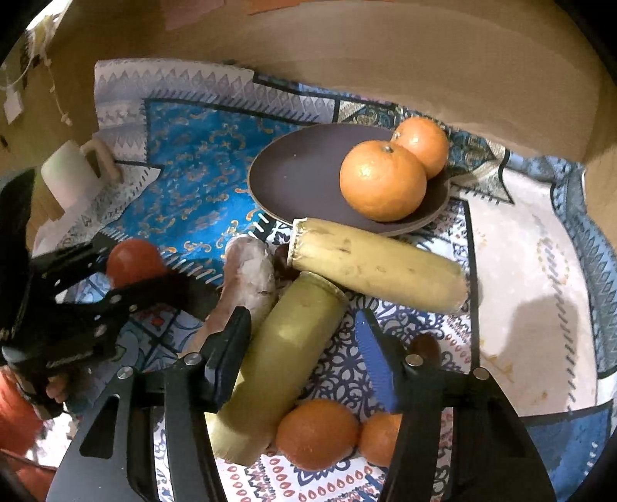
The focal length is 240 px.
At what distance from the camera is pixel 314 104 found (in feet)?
0.935

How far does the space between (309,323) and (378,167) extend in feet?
0.360

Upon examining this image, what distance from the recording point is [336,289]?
0.420ft

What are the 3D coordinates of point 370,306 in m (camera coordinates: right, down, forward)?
(0.042, 0.032, 0.142)

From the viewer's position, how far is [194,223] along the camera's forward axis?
0.220 m

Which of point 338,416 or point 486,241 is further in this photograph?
point 486,241

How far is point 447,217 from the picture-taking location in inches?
7.16

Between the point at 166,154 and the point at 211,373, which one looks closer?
the point at 211,373

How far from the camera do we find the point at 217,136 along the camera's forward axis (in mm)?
280

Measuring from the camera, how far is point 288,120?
294 millimetres

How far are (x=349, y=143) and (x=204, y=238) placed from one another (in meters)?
0.195

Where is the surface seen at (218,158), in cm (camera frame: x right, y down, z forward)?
(-10.8, -12.6, 28.0)

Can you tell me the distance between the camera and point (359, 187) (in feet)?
0.516

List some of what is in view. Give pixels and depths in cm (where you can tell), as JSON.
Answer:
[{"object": "white mug", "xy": [66, 174]}, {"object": "small dark fruit", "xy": [424, 346], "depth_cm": 11.0}, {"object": "red fruit", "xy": [133, 257], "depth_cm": 13.7}, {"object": "dark plate", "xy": [293, 174], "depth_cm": 23.6}]

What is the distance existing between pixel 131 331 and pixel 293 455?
147mm

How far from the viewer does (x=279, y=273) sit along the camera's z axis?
156 millimetres

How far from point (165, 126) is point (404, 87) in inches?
12.98

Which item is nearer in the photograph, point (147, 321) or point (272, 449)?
point (272, 449)
